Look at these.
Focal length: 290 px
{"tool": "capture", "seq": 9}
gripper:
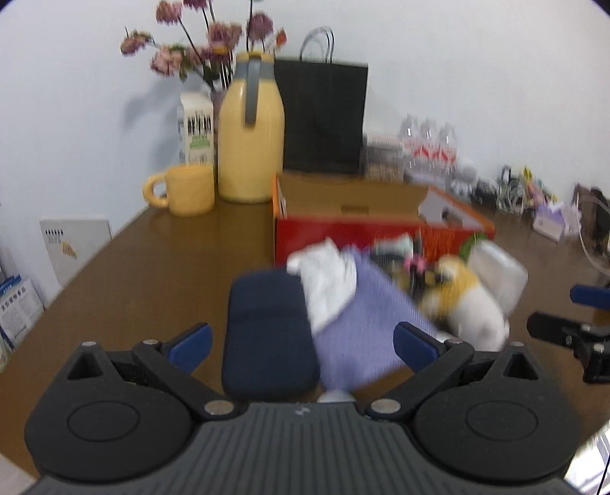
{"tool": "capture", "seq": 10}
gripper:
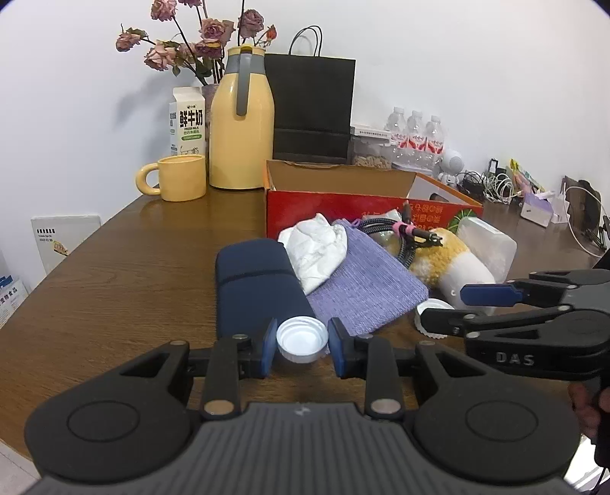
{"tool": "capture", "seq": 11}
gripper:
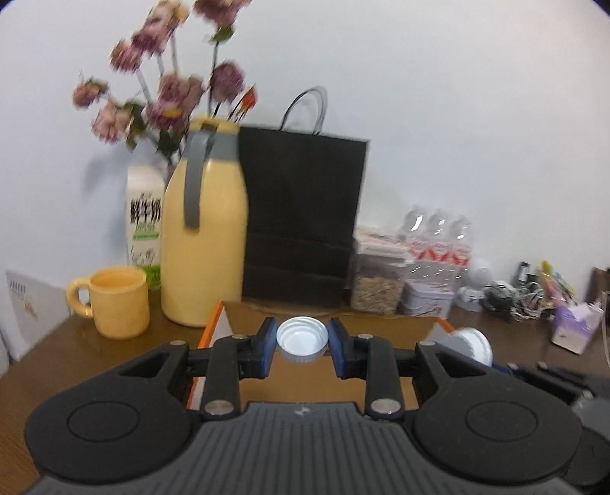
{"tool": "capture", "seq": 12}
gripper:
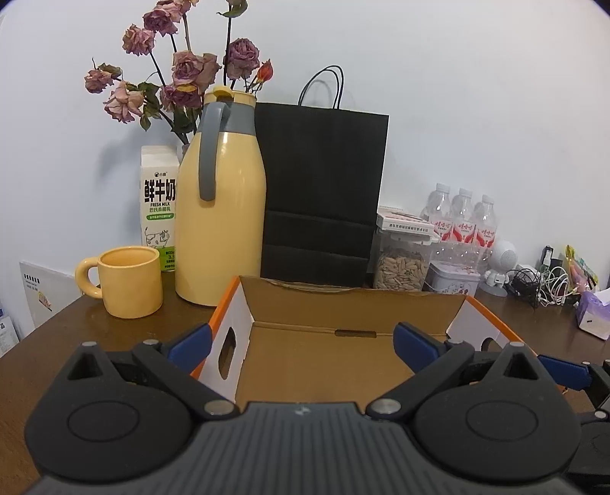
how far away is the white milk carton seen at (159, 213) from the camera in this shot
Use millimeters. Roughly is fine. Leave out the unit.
453

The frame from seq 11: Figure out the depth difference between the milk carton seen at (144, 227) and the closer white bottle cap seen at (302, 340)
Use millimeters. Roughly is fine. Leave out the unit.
322

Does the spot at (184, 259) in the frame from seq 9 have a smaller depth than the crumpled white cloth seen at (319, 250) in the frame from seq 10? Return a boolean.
False

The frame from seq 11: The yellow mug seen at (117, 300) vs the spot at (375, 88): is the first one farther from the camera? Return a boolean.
False

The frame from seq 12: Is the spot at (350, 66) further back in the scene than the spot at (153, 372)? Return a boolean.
True

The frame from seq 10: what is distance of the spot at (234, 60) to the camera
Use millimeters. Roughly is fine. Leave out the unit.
461

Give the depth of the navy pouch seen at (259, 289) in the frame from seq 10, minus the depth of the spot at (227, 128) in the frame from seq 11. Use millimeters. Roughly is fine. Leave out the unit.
-152

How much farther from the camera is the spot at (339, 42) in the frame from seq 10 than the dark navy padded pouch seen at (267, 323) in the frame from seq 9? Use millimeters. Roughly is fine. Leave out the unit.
417

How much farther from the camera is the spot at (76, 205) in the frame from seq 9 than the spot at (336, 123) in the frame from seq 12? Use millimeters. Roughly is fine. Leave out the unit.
337

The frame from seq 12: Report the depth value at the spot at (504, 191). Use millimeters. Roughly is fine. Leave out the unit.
568

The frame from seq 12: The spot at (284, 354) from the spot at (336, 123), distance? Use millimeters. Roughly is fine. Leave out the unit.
381

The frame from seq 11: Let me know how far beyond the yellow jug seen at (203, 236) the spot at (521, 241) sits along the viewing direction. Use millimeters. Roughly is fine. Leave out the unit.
274

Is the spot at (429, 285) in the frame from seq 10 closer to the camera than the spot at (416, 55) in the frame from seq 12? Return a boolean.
True

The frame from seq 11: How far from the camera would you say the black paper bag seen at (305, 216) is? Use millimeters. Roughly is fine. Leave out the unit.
517

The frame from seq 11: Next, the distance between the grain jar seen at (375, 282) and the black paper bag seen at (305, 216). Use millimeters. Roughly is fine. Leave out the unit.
182

